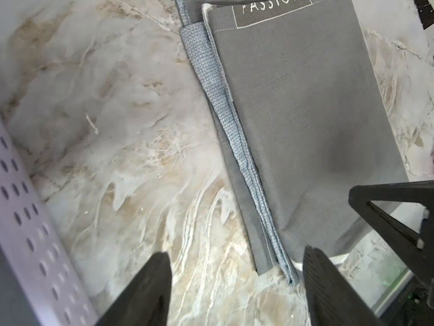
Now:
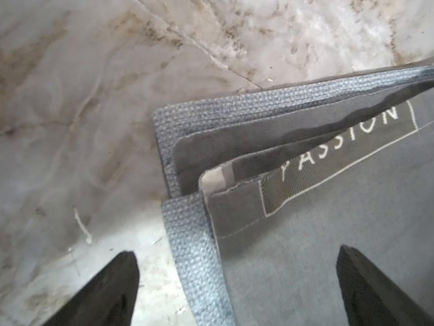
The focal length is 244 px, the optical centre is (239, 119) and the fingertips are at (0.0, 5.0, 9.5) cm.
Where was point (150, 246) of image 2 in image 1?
[135, 135]
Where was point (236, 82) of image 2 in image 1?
[175, 38]
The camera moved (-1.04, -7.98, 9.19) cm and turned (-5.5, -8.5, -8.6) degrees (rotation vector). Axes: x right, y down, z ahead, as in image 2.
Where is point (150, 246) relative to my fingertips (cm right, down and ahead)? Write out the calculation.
In image 1: (135, 135)
Lens distortion: small
Corrected for the turn = (135, 135) rotated by (5.5, 8.5, 8.6) degrees = (176, 99)
Parallax in y = 99 − 246 = -147 px
Pixels from centre = 99 − 119 = -20 px
Depth = (focal length × move down − pixels from centre × move ahead) ÷ parallax = (244 × (-7.98) − (-20) × 9.19) ÷ (-147) = (-1947.12 − (-183.8)) ÷ (-147) = -1763.32 ÷ (-147) = 12.0 cm
Right of the camera ≈ -4.3 cm
Down from the camera ≈ 5.8 cm
Offset = (right, down, depth) − fingertips = (-4.3, 5.8, 12.0) − (0.0, 5.0, 9.5) = (-4.3, 0.8, 2.5) cm
Is that point where the fingertips would close? no
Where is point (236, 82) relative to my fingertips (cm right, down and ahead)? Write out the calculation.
In image 1: (175, 38)
Lens distortion: small, but non-square pixels can throw off triangulation
Depth ≈ 13.4 cm
Right of the camera = (x − centre x) × depth ÷ focal length = (236 − 239) × 13.4 ÷ 244 = -0.2 cm
Down from the camera = (y − centre y) × depth ÷ focal length = (82 − 119) × 13.4 ÷ 244 = -2.0 cm
Offset = (right, down, depth) − fingertips = (-0.2, -2.0, 13.4) − (0.0, 5.0, 9.5) = (-0.2, -7.0, 3.9) cm
Is that point where the fingertips would close? no
